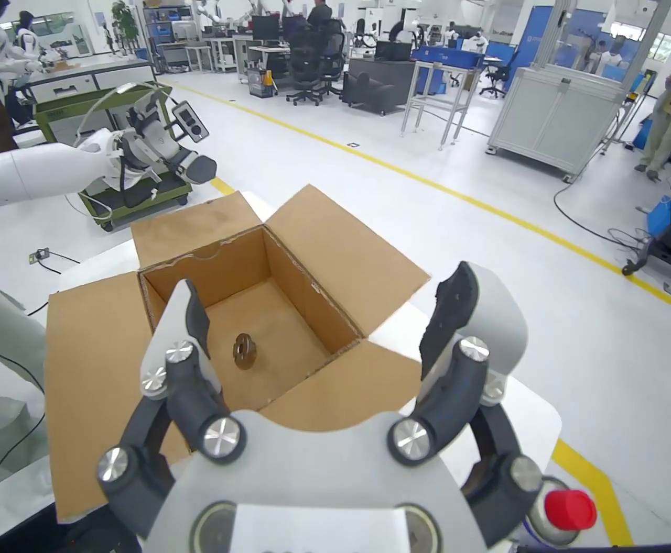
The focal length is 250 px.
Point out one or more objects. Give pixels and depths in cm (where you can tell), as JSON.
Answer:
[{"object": "box", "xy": [251, 294], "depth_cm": 56.5}, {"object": "cap", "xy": [569, 510]}]

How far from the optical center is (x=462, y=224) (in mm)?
1871

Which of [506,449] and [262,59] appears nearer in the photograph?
[506,449]

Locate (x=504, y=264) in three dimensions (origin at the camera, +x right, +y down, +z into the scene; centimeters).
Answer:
(116.4, -3.0, 157.3)

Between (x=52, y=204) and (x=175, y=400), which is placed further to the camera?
(x=52, y=204)

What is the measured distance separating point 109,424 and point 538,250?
2.283 m

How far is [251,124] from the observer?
3.190 m

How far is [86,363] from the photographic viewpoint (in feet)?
0.929

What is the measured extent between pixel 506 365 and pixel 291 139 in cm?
324.1

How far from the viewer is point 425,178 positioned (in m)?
2.367

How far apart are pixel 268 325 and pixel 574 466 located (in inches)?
49.18

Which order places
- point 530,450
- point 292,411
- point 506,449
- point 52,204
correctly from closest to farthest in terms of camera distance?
point 506,449
point 292,411
point 530,450
point 52,204

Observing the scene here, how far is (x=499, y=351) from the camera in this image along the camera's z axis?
0.075 meters

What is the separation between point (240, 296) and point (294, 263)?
203 millimetres

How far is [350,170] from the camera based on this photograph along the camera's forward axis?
2.413m

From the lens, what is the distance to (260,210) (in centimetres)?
77.2

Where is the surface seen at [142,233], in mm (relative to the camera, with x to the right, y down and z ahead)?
(-339, -64, 449)

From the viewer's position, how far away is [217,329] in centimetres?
50.5
